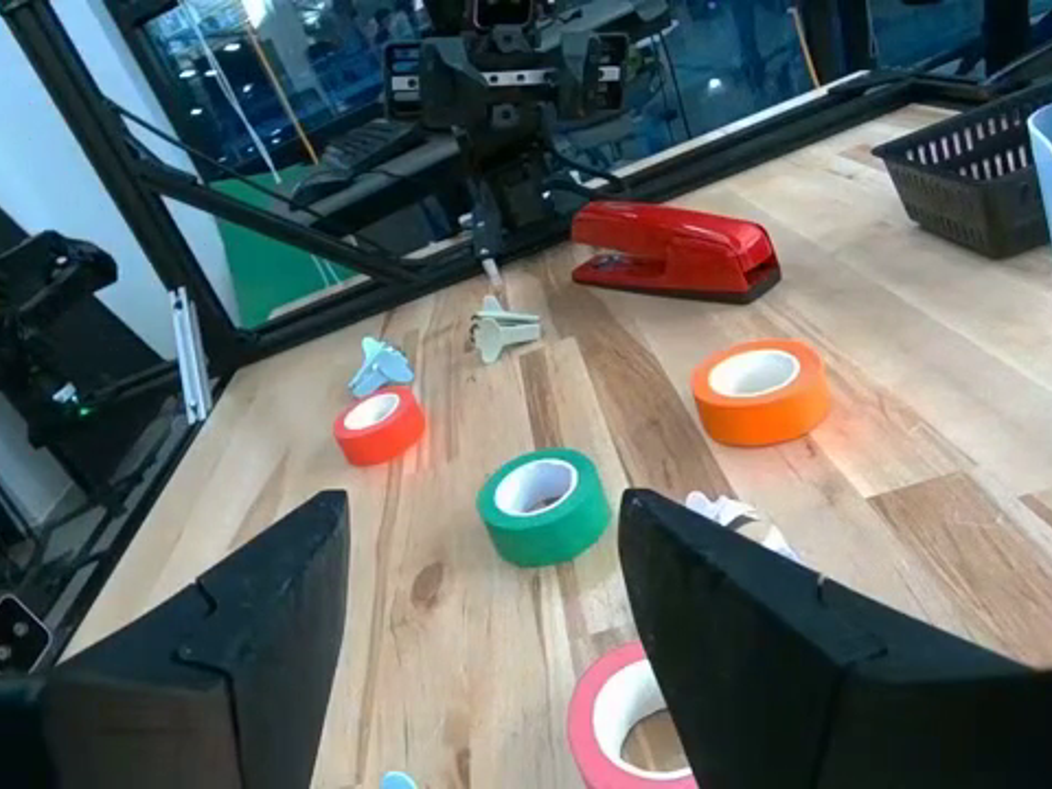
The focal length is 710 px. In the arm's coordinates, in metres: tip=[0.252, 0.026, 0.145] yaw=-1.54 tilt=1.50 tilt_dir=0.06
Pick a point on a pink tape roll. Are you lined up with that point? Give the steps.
Pink tape roll: at (616, 700)
Spot straight below the gripper: below the image
Gap right in the image ≈ -0.002 m
Gap up in the image ≈ 0.082 m
Image right, in the arm's axes = (cos(yaw), sin(yaw)) = (cos(-1.54), sin(-1.54)) = (0.031, -1.000)
Image up, in the arm's axes = (-sin(yaw), cos(yaw)) = (1.000, 0.031)
Move = gap right * image right + gap up * image up = -0.002 * (0.031, -1.000) + 0.082 * (1.000, 0.031) = (0.082, 0.005) m
Goal = tip + move = (0.252, 0.026) + (0.082, 0.005) = (0.334, 0.031) m
Length of the move = sqrt(0.082^2 + 0.005^2) = 0.082 m
Lined up (within 0.02 m)? 0.082 >= 0.02, so no
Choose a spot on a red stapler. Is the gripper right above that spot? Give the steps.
Red stapler: at (680, 253)
Spot straight below the gripper: below the image
Gap right in the image ≈ 0.130 m
Gap up in the image ≈ 0.403 m
Image right, in the arm's axes = (cos(yaw), sin(yaw)) = (cos(-1.54), sin(-1.54)) = (0.031, -1.000)
Image up, in the arm's axes = (-sin(yaw), cos(yaw)) = (1.000, 0.031)
Move = gap right * image right + gap up * image up = 0.130 * (0.031, -1.000) + 0.403 * (1.000, 0.031) = (0.407, -0.118) m
Goal = tip + move = (0.252, 0.026) + (0.407, -0.118) = (0.659, -0.092) m
Length of the move = sqrt(0.407^2 + (-0.118)^2) = 0.424 m
Lined up (within 0.02 m)? 0.424 >= 0.02, so no
